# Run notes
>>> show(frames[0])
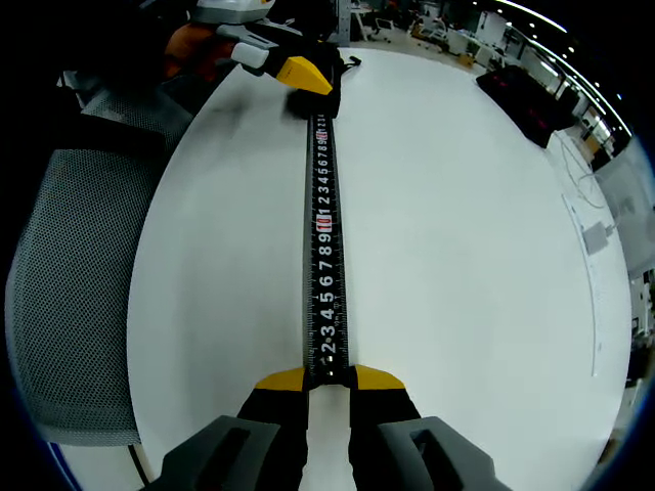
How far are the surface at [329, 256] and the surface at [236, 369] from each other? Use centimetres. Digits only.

10.0

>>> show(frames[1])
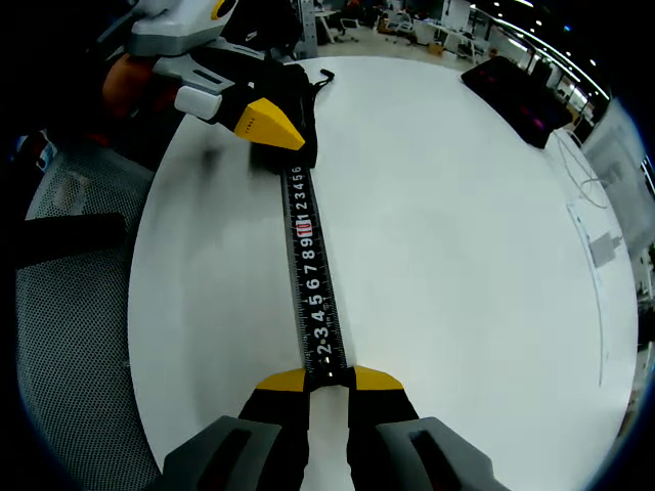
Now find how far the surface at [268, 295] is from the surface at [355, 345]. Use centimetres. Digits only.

6.7

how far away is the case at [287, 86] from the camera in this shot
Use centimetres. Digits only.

12.3

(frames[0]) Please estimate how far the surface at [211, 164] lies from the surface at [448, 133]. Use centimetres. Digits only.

27.0

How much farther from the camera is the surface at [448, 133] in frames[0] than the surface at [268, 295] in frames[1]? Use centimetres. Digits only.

5.3

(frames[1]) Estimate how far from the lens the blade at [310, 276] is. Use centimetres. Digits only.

12.7

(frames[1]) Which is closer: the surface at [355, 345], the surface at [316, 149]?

surface at [355, 345]

